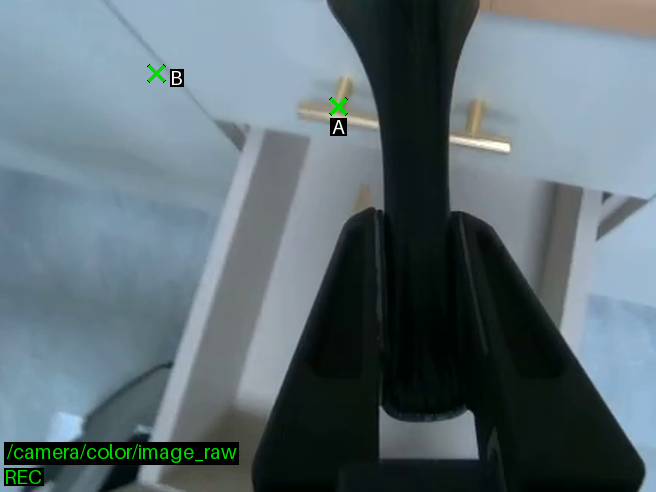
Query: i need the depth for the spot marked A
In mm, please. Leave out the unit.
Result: 378
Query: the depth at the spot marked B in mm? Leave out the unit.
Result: 428
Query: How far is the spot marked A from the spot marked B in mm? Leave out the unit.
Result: 164
